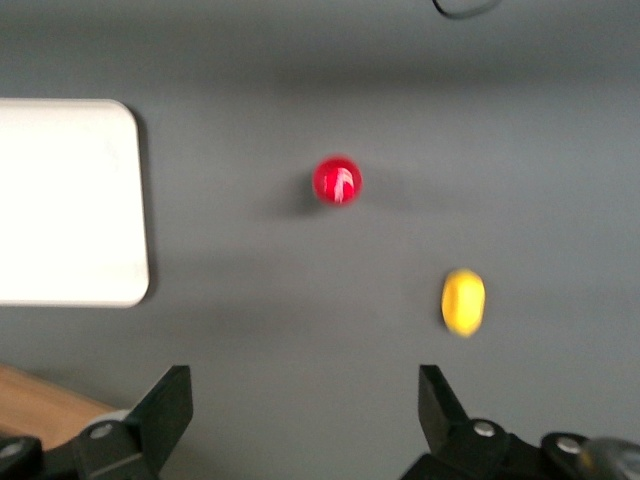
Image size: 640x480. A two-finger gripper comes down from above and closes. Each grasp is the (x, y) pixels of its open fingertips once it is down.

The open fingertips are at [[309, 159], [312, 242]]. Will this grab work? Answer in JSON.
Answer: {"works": false, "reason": "slips"}

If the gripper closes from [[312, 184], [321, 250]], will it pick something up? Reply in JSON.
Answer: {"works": false, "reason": "slips"}

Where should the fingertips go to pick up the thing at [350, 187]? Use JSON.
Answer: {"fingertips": [[321, 210], [353, 150]]}

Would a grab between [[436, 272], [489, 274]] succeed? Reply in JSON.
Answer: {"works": false, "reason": "slips"}

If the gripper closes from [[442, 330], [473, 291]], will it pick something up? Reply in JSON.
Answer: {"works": false, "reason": "finger_hits_object"}

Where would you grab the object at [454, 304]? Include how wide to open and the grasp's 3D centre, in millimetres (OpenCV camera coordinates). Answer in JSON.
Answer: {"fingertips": [[433, 297], [485, 301]], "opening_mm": 71, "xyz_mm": [179, 79, 512]}

